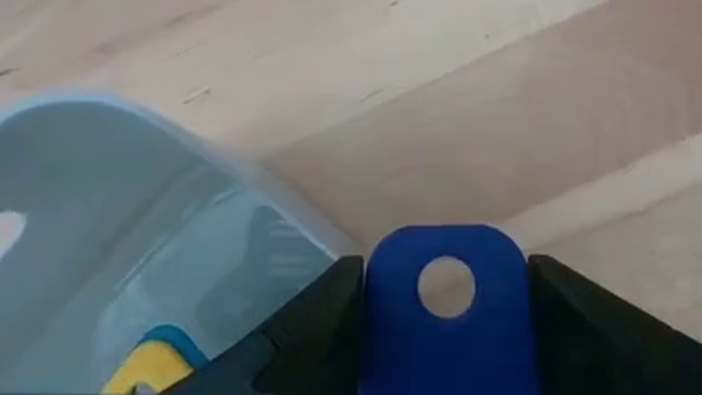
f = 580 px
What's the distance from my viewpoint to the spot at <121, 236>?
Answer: 17 centimeters.
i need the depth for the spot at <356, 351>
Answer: 9 centimeters.
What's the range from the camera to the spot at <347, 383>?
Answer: 8 centimeters.
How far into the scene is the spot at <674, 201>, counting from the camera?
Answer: 17 centimeters.
